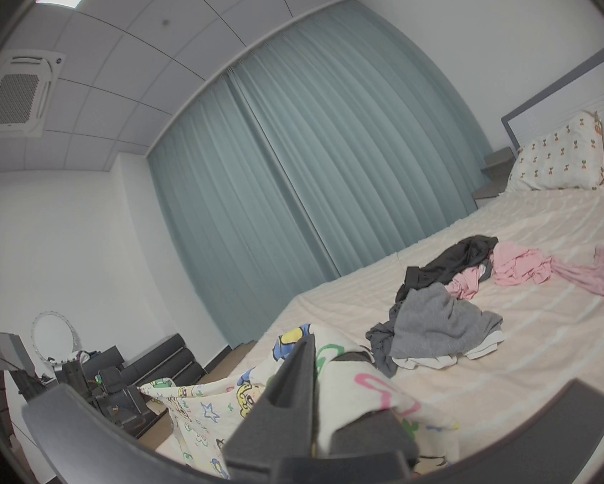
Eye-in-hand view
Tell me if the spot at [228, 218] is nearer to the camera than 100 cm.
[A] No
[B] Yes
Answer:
[A]
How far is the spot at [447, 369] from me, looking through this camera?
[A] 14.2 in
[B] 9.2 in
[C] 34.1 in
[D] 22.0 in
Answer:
[B]
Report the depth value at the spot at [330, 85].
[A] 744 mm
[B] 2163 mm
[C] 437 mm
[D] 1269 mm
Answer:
[D]
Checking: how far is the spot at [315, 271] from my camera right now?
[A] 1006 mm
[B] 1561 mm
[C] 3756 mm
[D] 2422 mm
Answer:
[B]
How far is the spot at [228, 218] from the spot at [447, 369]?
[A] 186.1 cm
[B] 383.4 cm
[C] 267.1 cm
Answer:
[A]
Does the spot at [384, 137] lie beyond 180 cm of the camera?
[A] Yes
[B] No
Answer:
[B]
